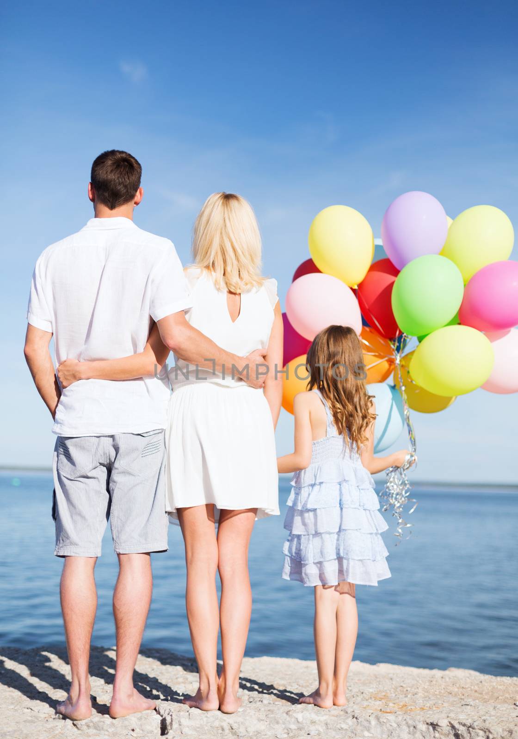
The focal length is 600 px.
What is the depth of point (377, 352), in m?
4.148
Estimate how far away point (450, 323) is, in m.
3.979
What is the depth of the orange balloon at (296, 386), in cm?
391.6
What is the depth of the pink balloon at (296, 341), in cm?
423.0
